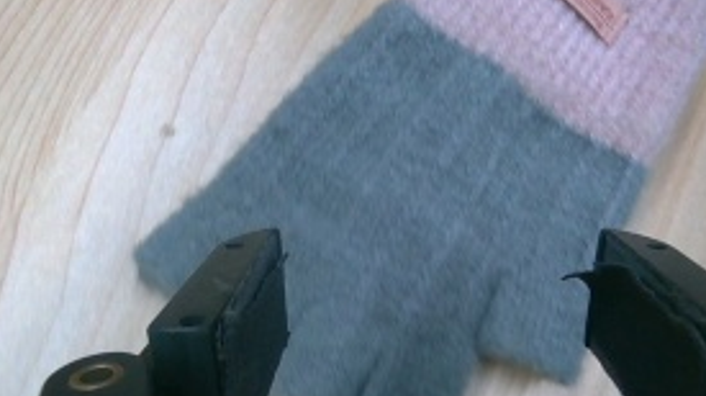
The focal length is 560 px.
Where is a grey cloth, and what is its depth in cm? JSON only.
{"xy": [435, 196], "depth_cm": 16.6}
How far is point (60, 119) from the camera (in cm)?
16.3
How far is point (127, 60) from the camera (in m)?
0.169
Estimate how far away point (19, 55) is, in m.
0.166
